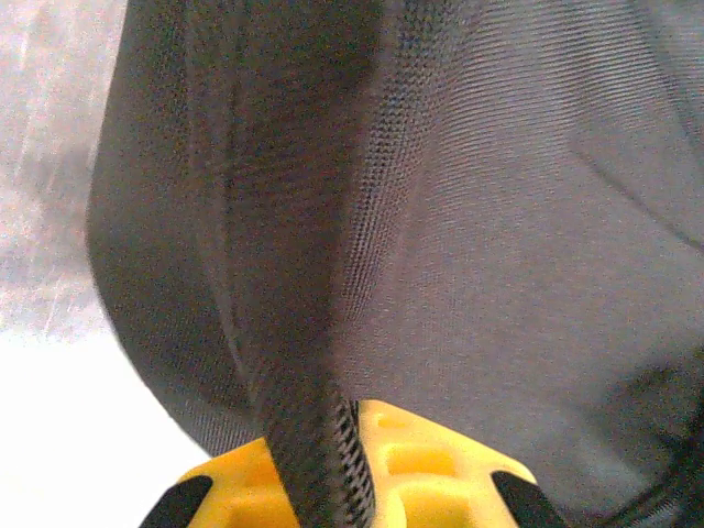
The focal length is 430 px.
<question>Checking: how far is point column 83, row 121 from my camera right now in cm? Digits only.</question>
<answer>14.1</answer>
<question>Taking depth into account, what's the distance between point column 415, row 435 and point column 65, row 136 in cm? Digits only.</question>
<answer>14.1</answer>
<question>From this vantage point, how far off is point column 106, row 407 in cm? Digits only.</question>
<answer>15.8</answer>
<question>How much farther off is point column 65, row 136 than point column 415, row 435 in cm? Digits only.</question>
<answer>6.3</answer>
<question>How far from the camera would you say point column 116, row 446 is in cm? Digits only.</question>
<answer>16.2</answer>
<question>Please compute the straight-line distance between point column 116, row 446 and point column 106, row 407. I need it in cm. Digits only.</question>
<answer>1.6</answer>
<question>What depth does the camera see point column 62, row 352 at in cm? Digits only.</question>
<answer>14.8</answer>
